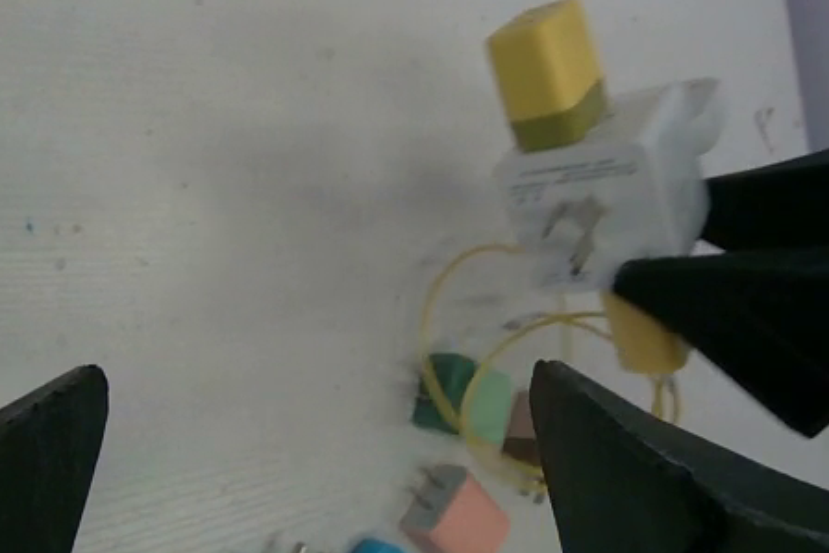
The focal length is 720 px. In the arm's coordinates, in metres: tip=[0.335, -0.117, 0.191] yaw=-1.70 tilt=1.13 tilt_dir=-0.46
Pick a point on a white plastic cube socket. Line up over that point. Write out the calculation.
White plastic cube socket: at (609, 198)
Where the gripper would land: (79, 373)
Error right in the image ≈ 0.132 m
Error up in the image ≈ 0.062 m
Image right, in the arm's axes = (cos(yaw), sin(yaw)) = (cos(-1.70), sin(-1.70)) = (-0.129, -0.992)
Image up, in the arm's axes = (-sin(yaw), cos(yaw)) = (0.992, -0.129)
Move = error right * image right + error up * image up = 0.132 * (-0.129, -0.992) + 0.062 * (0.992, -0.129) = (0.044, -0.139) m
New position = tip + move = (0.335, -0.117) + (0.044, -0.139) = (0.379, -0.256) m
Distance to move = sqrt(0.044^2 + (-0.139)^2) = 0.146 m
Lined up already (within 0.02 m)? 0.146 >= 0.02, so no
